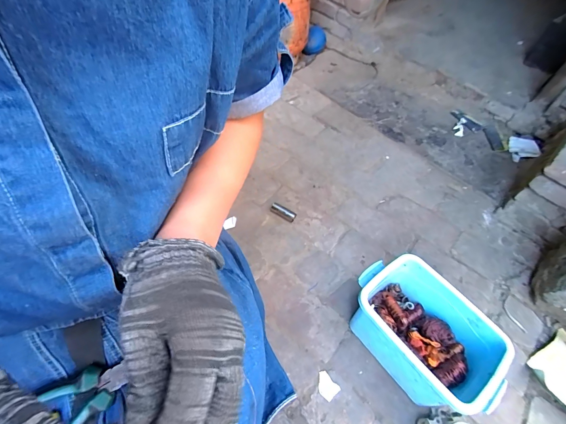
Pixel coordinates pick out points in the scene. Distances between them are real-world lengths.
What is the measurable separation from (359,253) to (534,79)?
1107mm

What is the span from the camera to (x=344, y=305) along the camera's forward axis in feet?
2.434

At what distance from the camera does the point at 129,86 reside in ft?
0.574

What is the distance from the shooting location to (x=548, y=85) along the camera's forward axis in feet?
3.673

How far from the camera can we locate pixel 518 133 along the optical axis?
3.764 feet

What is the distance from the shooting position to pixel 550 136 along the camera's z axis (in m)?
1.023

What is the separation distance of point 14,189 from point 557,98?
4.769ft

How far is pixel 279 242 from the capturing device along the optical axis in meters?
0.838

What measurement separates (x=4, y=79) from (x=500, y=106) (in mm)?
1447

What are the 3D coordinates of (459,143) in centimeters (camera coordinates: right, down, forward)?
(66.5, -25.7, 112.9)

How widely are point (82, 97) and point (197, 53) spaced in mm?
71

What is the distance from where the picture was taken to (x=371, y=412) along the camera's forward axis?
0.600 metres

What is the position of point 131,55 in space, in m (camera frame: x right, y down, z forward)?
(-0.084, -0.087, 0.167)

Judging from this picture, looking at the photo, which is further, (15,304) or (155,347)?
(15,304)

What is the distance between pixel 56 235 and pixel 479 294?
2.936 feet

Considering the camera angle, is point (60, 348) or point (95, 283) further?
point (60, 348)

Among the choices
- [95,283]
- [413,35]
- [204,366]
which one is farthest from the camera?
[413,35]

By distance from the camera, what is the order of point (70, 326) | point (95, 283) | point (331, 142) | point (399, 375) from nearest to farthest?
point (95, 283)
point (70, 326)
point (399, 375)
point (331, 142)

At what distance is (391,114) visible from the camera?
3.949ft

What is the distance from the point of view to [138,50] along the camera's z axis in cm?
16.6

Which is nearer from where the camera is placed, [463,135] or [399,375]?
[399,375]

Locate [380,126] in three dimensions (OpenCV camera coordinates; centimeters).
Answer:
(37.7, -33.0, 116.0)

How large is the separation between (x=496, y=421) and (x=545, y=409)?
0.118m
